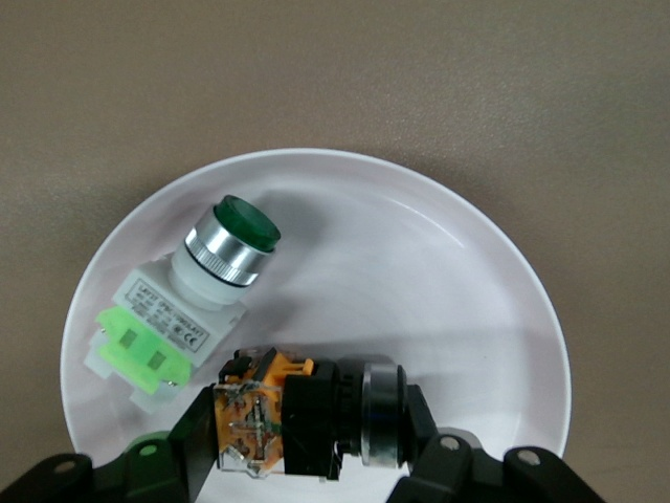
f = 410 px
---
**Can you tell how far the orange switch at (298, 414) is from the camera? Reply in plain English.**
The camera sees the orange switch at (298, 414) at a depth of 132 millimeters.

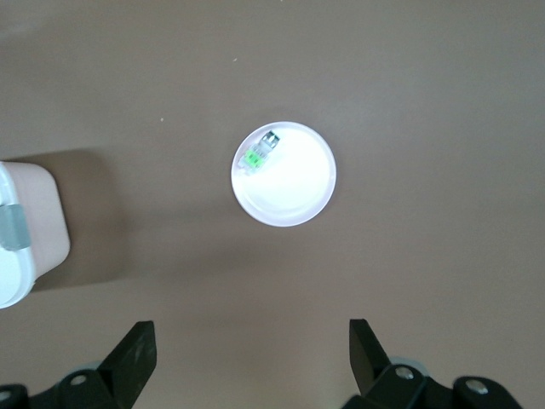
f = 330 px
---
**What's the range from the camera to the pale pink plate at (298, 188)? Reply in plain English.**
The depth of the pale pink plate at (298, 188) is 601 millimeters.

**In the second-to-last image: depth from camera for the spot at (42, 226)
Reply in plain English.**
Seen from the camera, the spot at (42, 226) lies at a depth of 159 millimeters.

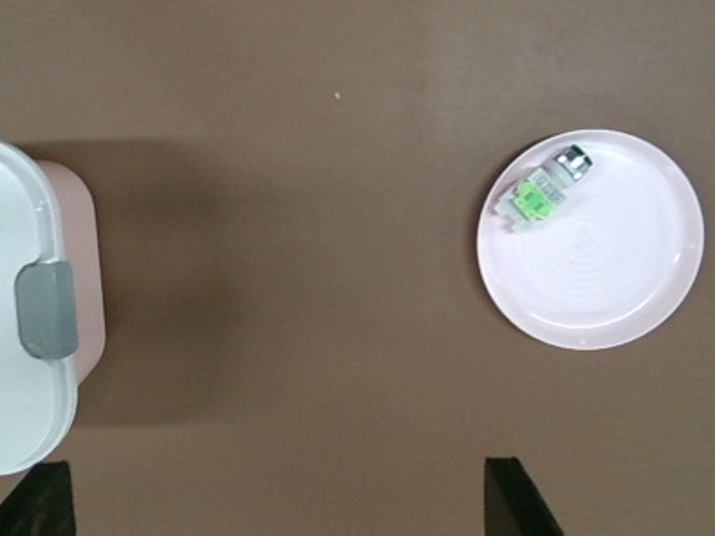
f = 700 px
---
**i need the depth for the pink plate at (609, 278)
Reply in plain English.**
The estimated depth of the pink plate at (609, 278) from the camera is 606 millimeters.

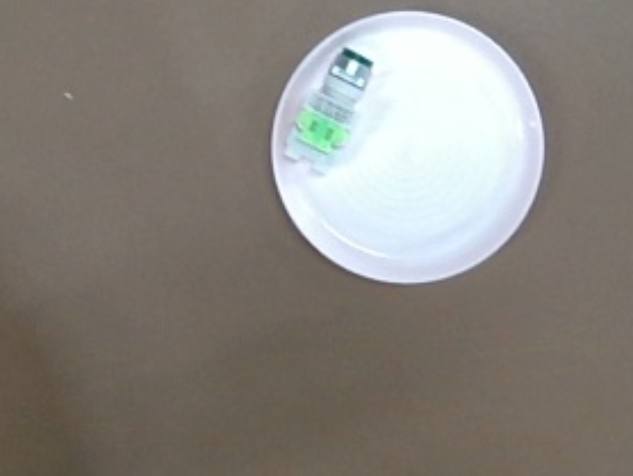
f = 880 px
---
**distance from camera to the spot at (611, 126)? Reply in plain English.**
The depth of the spot at (611, 126) is 600 millimeters.

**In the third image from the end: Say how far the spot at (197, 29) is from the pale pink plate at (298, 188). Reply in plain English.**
Between the spot at (197, 29) and the pale pink plate at (298, 188), the distance is 329 millimeters.

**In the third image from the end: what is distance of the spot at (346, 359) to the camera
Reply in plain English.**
The spot at (346, 359) sits 650 millimeters from the camera.

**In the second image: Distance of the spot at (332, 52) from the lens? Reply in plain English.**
The z-distance from the camera to the spot at (332, 52) is 568 millimeters.

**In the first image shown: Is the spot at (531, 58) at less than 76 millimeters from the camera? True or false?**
False.

